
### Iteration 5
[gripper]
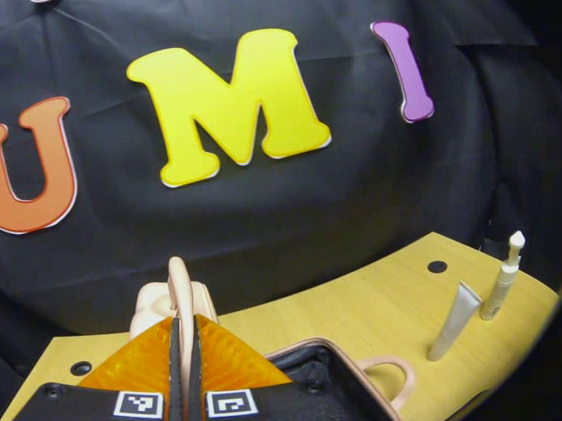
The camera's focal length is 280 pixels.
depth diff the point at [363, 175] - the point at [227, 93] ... 15.1 centimetres
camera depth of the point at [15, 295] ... 38.6 centimetres
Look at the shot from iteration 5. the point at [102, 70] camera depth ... 37.2 centimetres
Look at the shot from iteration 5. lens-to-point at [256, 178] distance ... 53.4 centimetres

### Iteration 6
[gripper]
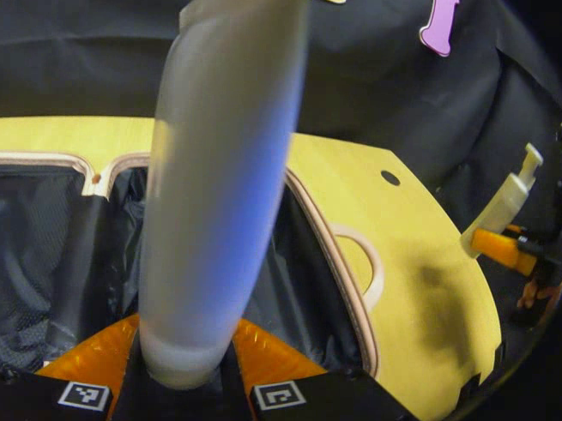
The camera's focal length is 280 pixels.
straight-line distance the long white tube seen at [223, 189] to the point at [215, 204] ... 0.5 centimetres
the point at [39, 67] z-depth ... 25.1 centimetres

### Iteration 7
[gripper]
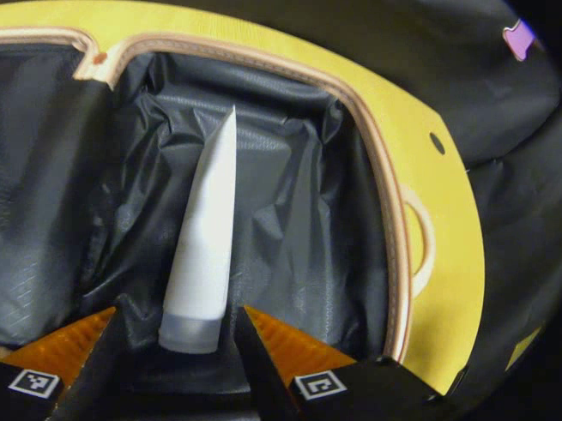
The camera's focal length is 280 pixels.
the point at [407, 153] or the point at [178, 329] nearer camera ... The point at [178, 329]
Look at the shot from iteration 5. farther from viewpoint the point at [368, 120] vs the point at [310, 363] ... The point at [368, 120]
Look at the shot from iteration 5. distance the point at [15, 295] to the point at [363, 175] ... 90.9 centimetres
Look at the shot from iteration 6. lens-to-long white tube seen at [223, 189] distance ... 6.8 centimetres
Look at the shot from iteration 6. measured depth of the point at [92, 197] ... 19.9 centimetres
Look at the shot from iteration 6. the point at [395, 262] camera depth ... 39.0 centimetres
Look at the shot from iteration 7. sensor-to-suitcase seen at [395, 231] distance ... 18.5 centimetres
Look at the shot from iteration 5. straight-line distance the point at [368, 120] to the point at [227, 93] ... 33.7 centimetres
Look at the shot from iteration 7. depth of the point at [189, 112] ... 20.4 centimetres
